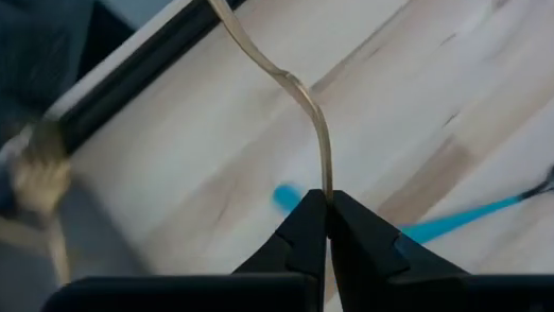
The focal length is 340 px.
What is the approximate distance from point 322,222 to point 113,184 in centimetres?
25.5

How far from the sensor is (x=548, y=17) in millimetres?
254

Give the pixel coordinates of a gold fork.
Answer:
(270, 69)

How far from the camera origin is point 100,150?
0.295 meters

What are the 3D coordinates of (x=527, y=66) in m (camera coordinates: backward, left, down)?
(-0.252, -0.195, -0.069)

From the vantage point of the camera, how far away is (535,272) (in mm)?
237

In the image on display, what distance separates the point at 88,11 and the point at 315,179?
1.890 ft

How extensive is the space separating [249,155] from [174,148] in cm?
6.3

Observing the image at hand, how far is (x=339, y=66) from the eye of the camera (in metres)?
0.274

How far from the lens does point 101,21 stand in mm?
640

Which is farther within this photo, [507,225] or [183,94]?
[183,94]

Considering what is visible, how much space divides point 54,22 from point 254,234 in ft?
1.973

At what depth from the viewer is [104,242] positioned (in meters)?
0.284

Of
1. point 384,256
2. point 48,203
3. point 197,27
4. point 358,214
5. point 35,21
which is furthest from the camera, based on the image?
point 35,21

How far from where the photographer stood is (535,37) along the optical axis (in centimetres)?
25.4

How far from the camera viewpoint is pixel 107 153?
29.4 centimetres

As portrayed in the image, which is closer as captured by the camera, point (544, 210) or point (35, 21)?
point (544, 210)

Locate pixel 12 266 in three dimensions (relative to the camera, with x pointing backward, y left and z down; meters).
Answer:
(-0.293, 0.216, 0.091)
